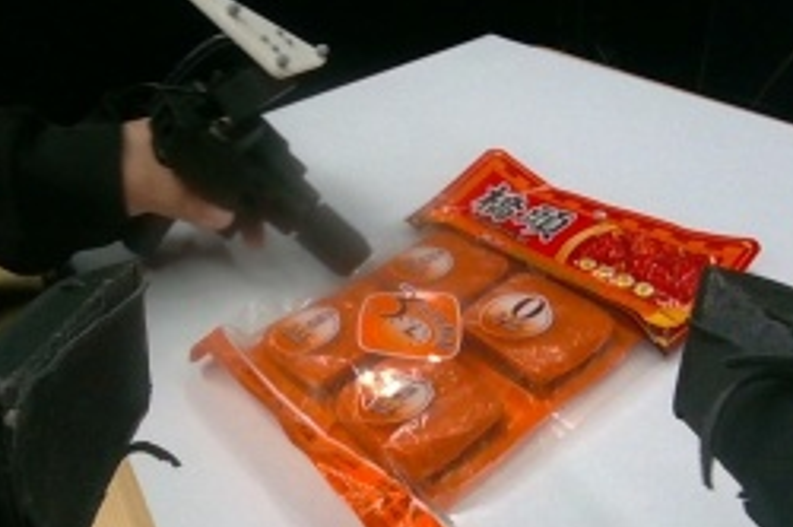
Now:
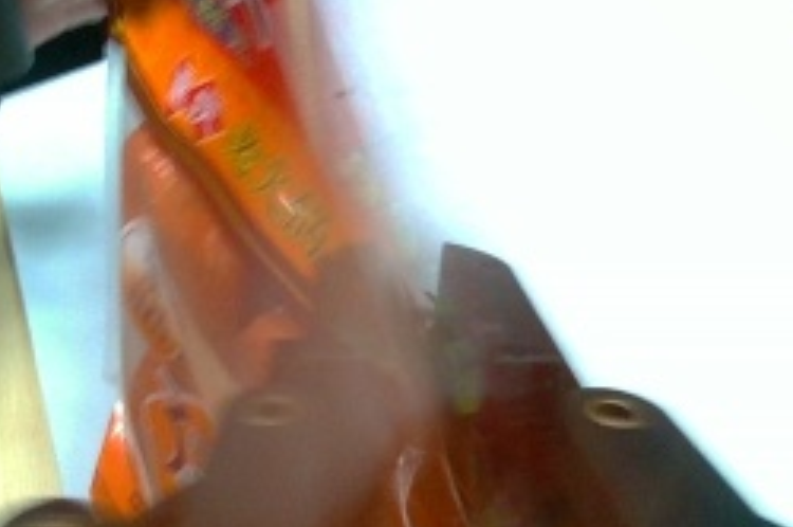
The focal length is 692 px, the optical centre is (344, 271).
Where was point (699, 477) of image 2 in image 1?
on the gripper
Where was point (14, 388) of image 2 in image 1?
hidden
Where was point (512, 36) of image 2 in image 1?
[497, 137]
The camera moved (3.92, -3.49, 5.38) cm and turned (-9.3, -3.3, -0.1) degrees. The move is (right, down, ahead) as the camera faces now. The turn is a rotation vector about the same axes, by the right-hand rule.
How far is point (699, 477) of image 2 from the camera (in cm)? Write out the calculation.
Match in image 1: it moves with the camera, so can't triangulate
Estimated depth ≈ 5.9 cm
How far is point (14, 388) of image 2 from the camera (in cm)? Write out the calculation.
Match in image 1: hidden, so can't triangulate
Estimated depth ≈ 31.7 cm
